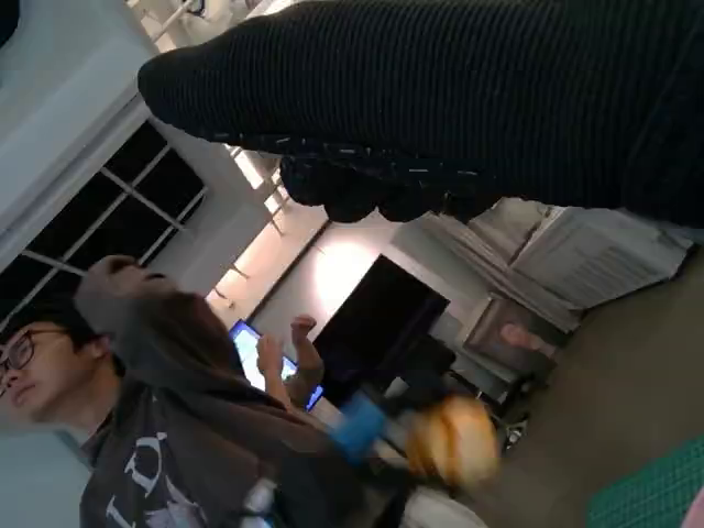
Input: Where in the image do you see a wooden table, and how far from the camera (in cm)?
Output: Not visible.
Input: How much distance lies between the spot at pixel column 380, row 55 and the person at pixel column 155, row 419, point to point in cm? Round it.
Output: 59 centimeters.
